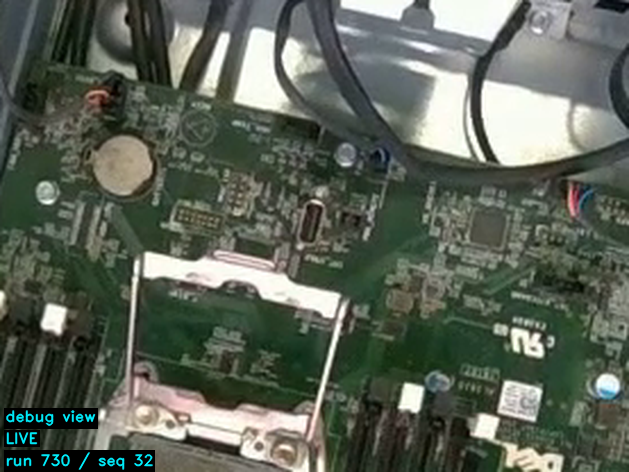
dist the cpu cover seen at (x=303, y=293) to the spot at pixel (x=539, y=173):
86 mm.
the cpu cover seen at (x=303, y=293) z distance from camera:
296 mm.
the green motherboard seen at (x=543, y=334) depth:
300 mm.
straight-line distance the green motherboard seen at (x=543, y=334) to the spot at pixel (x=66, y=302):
157 mm.
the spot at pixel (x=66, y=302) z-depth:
294 mm.
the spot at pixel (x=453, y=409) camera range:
293 mm.
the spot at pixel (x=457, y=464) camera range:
288 mm.
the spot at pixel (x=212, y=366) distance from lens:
294 mm.
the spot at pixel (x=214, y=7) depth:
323 mm.
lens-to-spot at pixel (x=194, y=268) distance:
295 mm.
